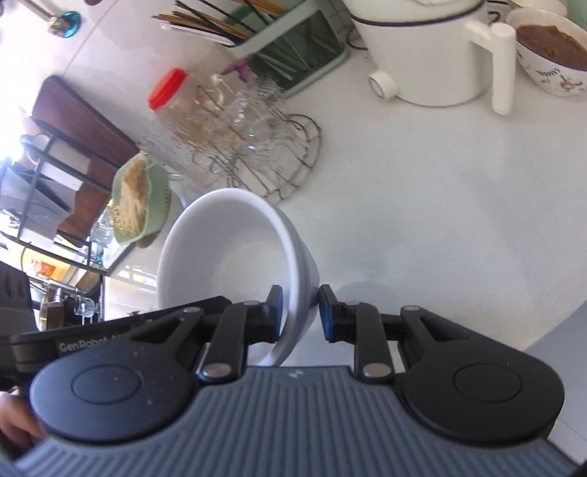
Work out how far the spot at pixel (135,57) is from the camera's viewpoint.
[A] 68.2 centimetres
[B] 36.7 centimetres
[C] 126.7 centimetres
[B] 36.7 centimetres
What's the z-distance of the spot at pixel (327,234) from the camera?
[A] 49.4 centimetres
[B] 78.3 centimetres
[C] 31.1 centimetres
[C] 31.1 centimetres
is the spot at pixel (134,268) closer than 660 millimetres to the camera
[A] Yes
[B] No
[A] Yes
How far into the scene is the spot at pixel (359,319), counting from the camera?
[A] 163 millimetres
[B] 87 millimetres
[B] 87 millimetres
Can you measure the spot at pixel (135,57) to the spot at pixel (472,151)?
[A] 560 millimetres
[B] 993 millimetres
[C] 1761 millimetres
[A] 560 millimetres
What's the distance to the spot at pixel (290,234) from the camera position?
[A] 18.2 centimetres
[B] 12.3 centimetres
[B] 12.3 centimetres
